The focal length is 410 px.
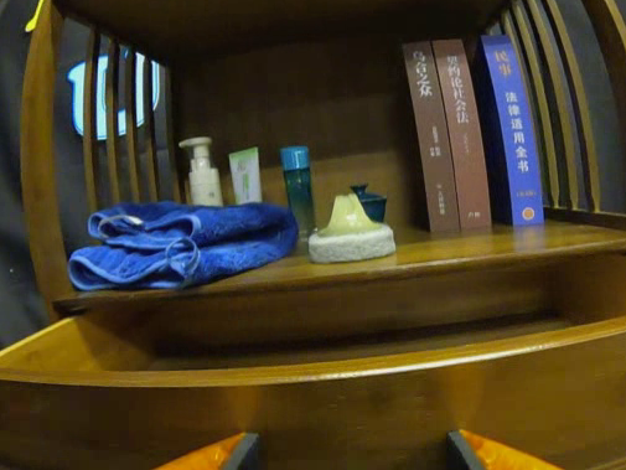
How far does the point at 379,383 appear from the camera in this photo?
127 mm

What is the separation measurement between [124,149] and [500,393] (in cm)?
53.4

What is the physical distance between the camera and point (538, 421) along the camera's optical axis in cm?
12.0

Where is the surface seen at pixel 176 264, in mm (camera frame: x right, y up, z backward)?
(-101, -23, -288)

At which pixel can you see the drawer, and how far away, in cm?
(373, 409), 12.7 cm

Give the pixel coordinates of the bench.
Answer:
(471,249)

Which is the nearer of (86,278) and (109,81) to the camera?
(86,278)

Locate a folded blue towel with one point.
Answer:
(180,243)

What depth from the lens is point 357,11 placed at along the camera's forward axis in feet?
1.65

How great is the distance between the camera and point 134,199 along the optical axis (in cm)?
50.1

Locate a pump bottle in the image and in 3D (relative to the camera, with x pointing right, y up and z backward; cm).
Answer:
(200, 172), at (-16.0, 10.3, -55.6)

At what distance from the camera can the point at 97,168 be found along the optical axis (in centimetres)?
40.7

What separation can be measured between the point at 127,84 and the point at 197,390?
0.52 meters

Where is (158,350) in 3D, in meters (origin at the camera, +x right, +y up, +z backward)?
(-0.183, -0.147, -0.429)

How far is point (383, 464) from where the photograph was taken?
0.13 meters

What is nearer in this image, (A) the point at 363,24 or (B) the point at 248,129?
(A) the point at 363,24

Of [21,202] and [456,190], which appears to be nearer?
[456,190]

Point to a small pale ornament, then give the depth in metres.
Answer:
(351,231), 0.333 metres

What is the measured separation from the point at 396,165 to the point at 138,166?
375 millimetres

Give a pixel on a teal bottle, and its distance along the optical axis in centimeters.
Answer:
[296, 187], 54.4 centimeters

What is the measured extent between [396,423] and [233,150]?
23.10 inches

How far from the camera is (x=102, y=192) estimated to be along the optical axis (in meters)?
0.42

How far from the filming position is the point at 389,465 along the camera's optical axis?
127 millimetres
